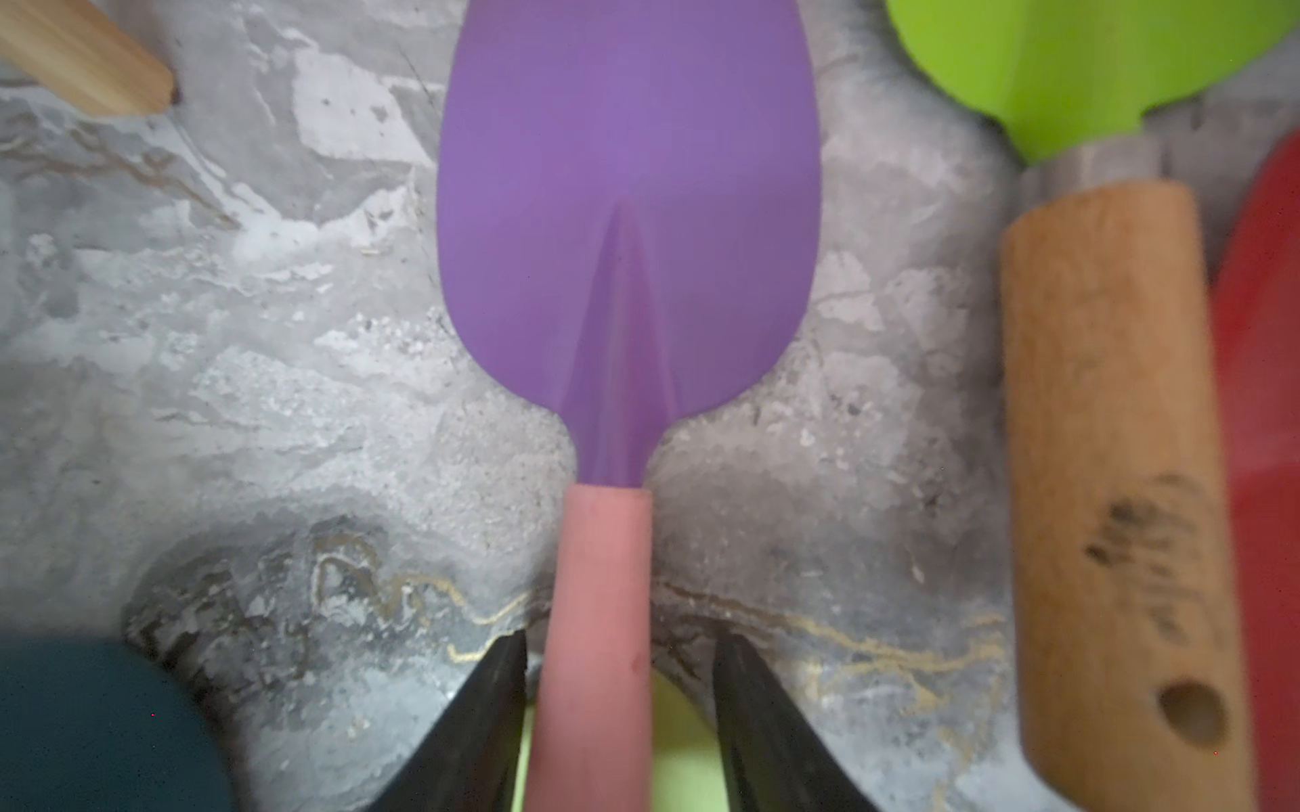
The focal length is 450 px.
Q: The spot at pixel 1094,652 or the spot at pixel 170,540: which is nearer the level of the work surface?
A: the spot at pixel 170,540
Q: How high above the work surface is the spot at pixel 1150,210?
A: 21 millimetres
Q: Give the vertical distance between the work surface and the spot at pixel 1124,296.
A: 23 millimetres
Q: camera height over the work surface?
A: 95 millimetres
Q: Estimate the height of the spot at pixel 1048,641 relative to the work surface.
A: 26 millimetres
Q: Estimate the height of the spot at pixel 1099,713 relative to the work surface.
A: 32 millimetres
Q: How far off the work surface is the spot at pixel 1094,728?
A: 32 millimetres
